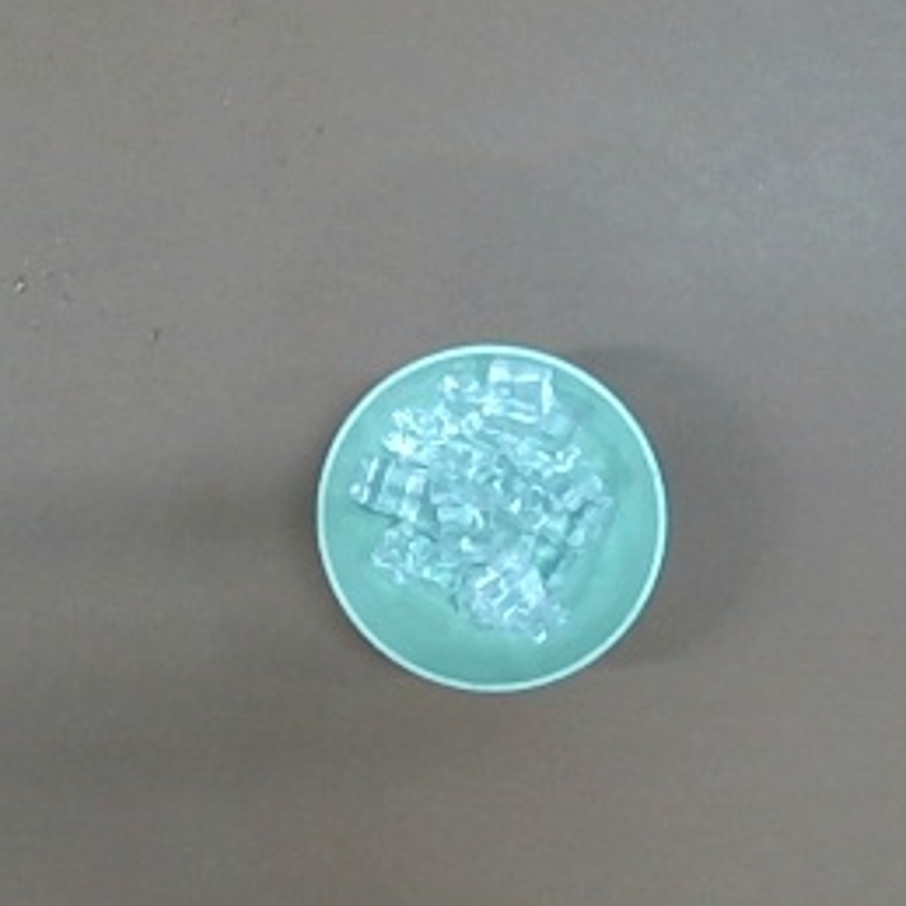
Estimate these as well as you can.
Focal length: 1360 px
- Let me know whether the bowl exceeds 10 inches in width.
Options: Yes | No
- No
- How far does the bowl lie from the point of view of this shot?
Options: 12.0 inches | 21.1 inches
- 21.1 inches
